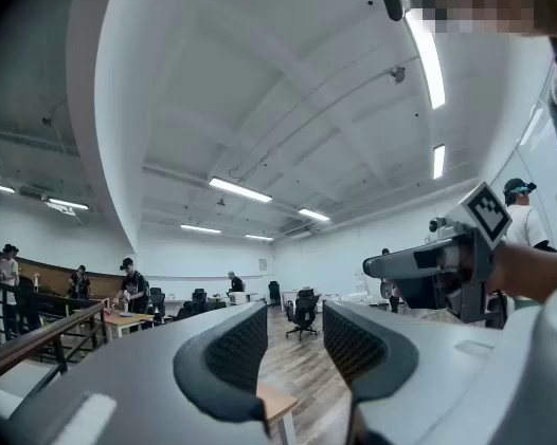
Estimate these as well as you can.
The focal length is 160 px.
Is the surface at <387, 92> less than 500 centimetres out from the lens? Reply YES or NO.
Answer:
YES
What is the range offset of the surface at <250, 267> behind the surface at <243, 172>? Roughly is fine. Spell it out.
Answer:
three hundred ten centimetres
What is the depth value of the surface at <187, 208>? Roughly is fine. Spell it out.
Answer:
four hundred ninety-three centimetres
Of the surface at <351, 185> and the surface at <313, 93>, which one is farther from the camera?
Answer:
the surface at <351, 185>
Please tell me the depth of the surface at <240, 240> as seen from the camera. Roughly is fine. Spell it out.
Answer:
seven hundred fifteen centimetres
